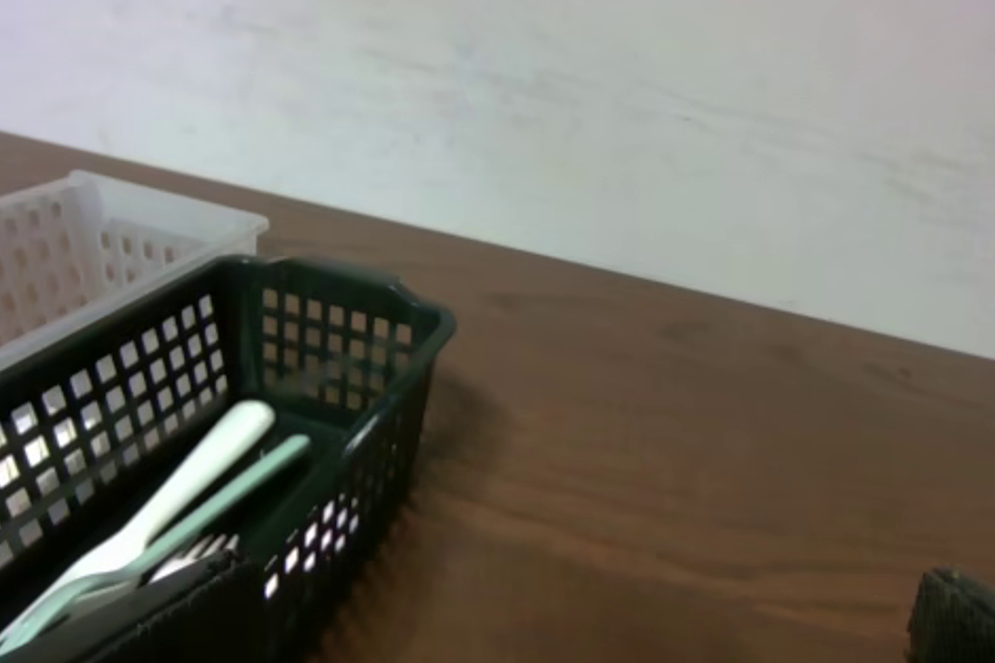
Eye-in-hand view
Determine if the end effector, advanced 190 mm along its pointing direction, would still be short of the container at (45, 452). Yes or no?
no
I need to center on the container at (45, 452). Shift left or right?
Confirmed: left.
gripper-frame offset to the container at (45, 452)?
The gripper should go 202 mm left, 65 mm down and 144 mm forward.
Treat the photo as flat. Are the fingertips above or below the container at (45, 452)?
The fingertips appear below the container at (45, 452) in the photo.
